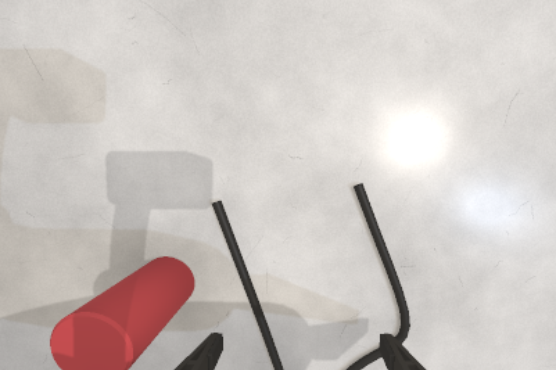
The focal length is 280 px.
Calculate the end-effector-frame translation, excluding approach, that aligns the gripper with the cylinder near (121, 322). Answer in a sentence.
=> Move 0.061 meters left and 0.032 meters up to align with the cylinder near (121, 322).
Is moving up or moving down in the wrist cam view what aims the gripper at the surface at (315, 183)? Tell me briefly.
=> Shift up.
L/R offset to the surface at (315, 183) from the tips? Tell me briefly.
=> 0.007 meters right.
